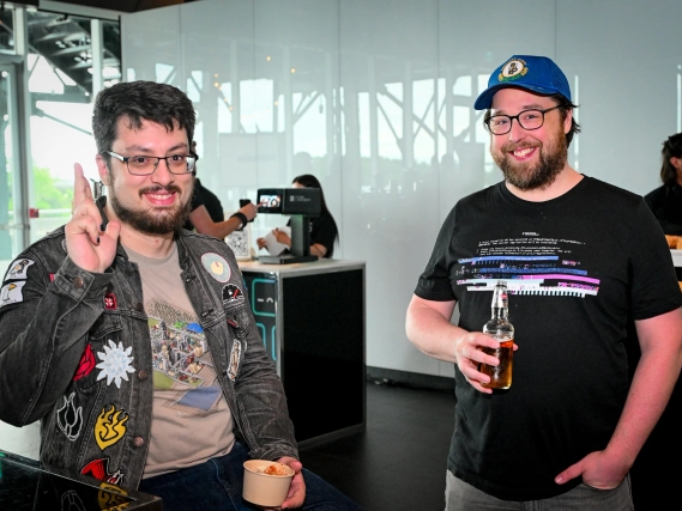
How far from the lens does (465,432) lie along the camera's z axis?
2.06m

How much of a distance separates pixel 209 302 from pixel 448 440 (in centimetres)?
321

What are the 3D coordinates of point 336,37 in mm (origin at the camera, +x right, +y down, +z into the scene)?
(-38, -1758, 6658)

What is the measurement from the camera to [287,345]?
4.77 metres

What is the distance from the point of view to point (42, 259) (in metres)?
1.76

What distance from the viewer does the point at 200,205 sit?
5017 mm

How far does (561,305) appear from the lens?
6.29 feet

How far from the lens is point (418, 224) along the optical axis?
621cm

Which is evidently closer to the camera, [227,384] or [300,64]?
[227,384]

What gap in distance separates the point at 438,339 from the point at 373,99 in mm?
4685

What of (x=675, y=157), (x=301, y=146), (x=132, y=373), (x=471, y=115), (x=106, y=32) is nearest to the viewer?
(x=132, y=373)

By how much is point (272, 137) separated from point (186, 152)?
5271 mm

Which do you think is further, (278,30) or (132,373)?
(278,30)

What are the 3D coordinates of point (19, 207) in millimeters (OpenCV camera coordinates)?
(-3708, -554, 9597)

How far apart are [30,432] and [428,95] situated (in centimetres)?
359

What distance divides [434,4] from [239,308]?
4576 mm

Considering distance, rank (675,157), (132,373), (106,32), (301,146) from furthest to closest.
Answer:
(106,32), (301,146), (675,157), (132,373)

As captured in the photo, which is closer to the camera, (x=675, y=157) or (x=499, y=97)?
(x=499, y=97)

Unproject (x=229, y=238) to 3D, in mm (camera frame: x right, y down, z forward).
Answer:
(-710, -107, 5277)

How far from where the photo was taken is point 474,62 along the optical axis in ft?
19.3

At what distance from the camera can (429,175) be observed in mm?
6166

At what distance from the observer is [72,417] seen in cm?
176

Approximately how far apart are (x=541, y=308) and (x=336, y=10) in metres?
5.18
